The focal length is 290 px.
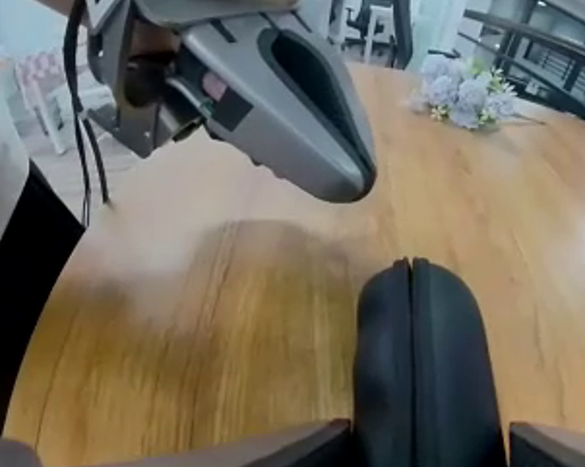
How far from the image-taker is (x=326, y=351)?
160 millimetres

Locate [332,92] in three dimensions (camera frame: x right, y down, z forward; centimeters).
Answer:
(1.7, -7.8, 16.1)

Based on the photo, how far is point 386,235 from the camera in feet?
0.73

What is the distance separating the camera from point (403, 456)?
0.259 ft

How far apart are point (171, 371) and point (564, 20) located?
20.282 ft

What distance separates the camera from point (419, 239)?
0.712ft

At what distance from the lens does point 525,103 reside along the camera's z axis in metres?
0.53

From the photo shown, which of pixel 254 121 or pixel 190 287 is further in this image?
pixel 190 287

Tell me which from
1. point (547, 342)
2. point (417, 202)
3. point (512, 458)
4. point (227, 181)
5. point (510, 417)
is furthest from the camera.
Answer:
point (227, 181)

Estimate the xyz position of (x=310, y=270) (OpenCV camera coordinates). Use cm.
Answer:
(1.2, 2.5, 20.5)

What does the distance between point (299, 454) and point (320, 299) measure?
0.380ft

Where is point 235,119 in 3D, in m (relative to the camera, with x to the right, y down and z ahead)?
(-0.025, -0.046, 0.128)

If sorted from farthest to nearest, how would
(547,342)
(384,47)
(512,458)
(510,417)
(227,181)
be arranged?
(384,47) → (227,181) → (547,342) → (510,417) → (512,458)

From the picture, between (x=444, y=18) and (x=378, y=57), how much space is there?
1.87 m

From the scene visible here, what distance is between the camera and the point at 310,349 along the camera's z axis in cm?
16.3

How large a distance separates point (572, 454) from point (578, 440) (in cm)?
1.0

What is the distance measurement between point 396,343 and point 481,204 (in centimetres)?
21.3

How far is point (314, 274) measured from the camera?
0.20 meters

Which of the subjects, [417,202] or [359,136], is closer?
[359,136]

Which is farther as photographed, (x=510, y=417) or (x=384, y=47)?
(x=384, y=47)

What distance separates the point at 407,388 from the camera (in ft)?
0.30

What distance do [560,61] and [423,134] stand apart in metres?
6.14

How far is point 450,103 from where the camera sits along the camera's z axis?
37.7cm
